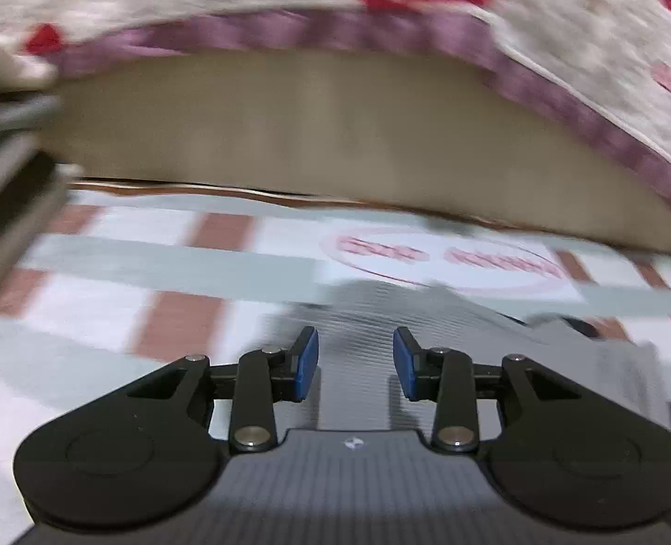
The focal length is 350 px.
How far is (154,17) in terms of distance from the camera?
26.1 centimetres

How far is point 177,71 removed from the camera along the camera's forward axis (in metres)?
0.321

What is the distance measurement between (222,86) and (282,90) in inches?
2.79

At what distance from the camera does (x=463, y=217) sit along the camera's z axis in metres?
0.425

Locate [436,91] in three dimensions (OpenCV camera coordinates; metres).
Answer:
(0.108, -0.196, 0.329)

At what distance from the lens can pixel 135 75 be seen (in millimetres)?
319

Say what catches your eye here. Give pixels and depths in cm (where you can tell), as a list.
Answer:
- knitted garment [385,311]
- printed oval label [446,258]: 35.4 cm
- checked mat [115,265]: 29.1 cm
- bedspread [557,37]: 25.6 cm

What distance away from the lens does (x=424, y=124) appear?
14.00 inches

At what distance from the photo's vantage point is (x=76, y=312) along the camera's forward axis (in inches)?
9.48

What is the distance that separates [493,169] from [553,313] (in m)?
0.190

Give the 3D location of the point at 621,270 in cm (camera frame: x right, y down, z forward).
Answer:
(41.1, 0.3, 37.3)

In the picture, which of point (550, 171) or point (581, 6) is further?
point (550, 171)

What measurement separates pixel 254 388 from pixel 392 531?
0.050 metres

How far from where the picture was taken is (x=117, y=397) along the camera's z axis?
67 millimetres

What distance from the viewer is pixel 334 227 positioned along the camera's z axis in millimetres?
375

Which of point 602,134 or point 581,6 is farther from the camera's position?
point 602,134

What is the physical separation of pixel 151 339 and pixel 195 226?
0.152m

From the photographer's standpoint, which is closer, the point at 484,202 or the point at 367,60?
the point at 367,60
